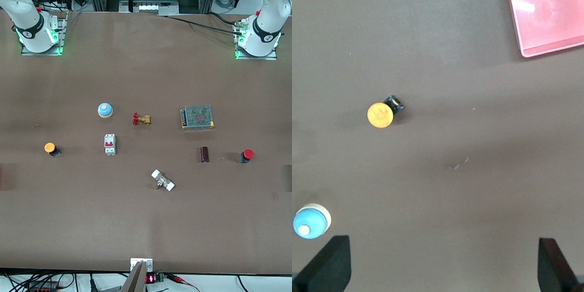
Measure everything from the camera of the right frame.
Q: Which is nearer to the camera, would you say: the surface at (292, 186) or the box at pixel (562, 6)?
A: It's the box at pixel (562, 6).
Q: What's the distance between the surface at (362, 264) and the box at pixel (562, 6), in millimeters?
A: Around 614 millimeters, point to point.
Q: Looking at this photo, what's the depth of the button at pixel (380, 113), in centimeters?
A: I'd estimate 49.6 centimeters.
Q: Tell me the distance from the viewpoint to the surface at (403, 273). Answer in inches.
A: Approximately 26.4 inches.
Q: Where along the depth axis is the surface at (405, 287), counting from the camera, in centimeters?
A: Its depth is about 67.9 centimeters.
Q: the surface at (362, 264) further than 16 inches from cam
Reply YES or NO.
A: YES
